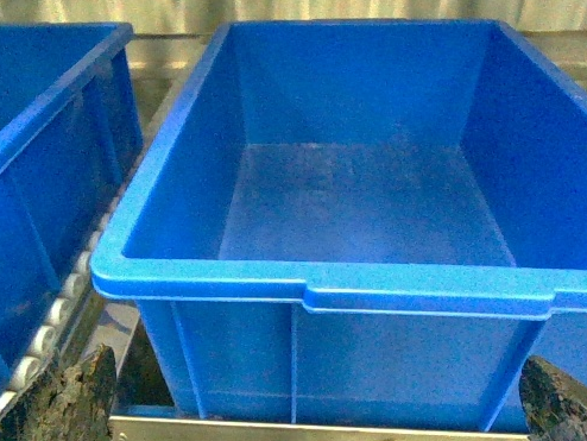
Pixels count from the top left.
Straight-line range from the fingertips to the box seen at column 315, row 283: 12.4 cm.
